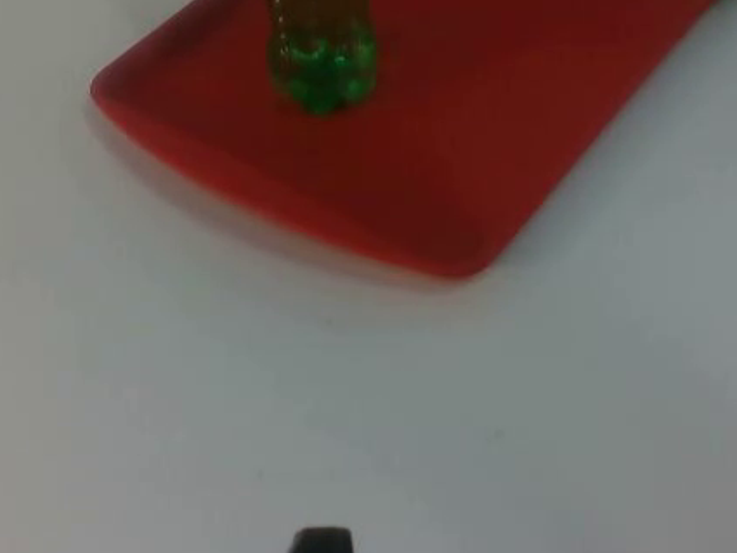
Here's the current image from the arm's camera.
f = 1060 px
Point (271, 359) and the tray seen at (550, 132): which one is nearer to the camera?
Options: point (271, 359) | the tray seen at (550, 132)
point (271, 359)
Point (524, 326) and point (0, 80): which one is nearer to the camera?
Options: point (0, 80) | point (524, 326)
point (524, 326)
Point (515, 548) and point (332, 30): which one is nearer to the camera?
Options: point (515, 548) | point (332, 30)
point (515, 548)
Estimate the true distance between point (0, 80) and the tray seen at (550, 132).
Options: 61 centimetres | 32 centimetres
32 centimetres
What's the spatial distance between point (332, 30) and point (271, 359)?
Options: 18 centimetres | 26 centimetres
18 centimetres
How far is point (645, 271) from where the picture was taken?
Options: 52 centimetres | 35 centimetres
52 centimetres
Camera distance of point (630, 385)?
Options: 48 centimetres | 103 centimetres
48 centimetres
